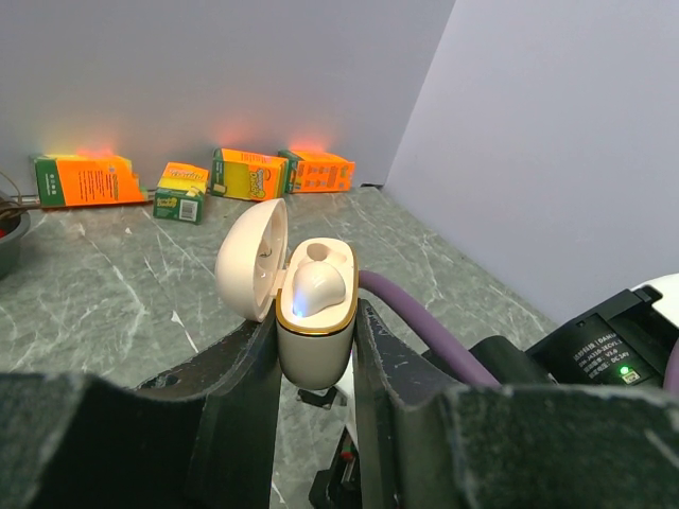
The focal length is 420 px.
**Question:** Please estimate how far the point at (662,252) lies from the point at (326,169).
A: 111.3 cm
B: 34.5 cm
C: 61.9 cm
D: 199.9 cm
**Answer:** C

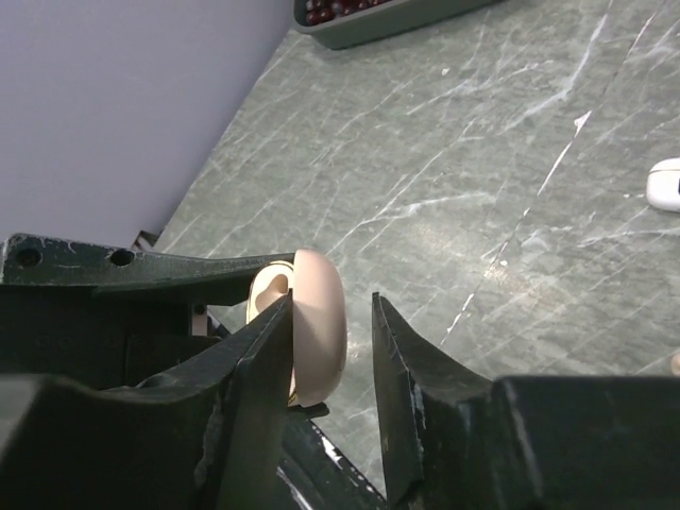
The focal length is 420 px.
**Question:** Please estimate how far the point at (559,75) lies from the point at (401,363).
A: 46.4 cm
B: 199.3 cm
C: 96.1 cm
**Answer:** A

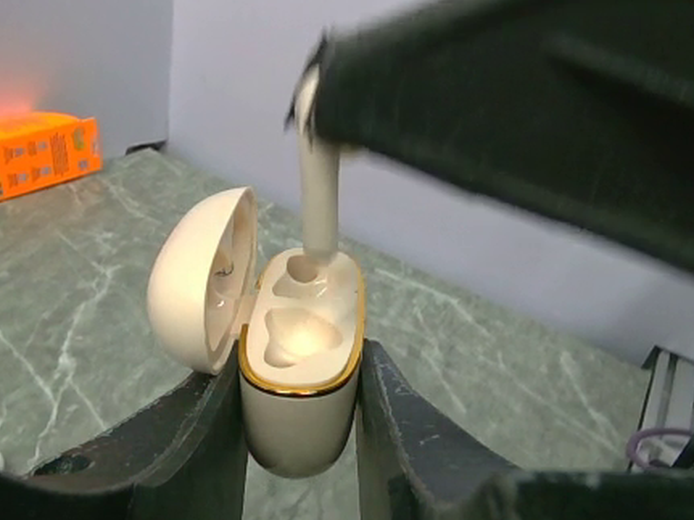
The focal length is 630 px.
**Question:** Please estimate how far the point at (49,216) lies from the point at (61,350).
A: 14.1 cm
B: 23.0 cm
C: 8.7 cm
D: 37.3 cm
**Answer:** B

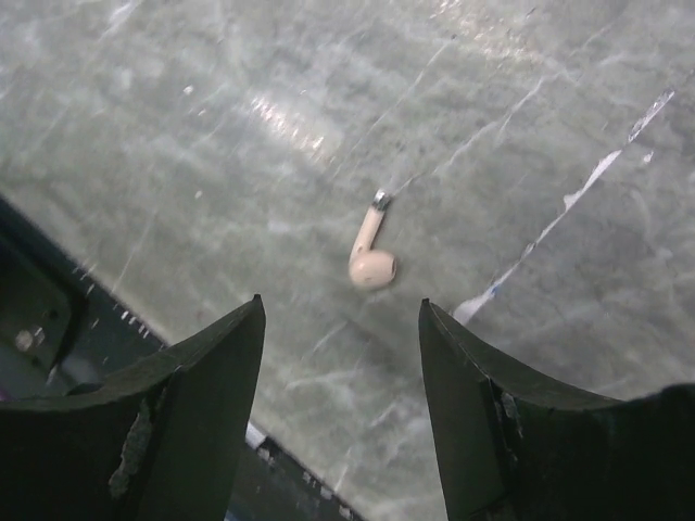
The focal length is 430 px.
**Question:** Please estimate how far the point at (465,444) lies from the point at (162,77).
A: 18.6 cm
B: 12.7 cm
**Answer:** A

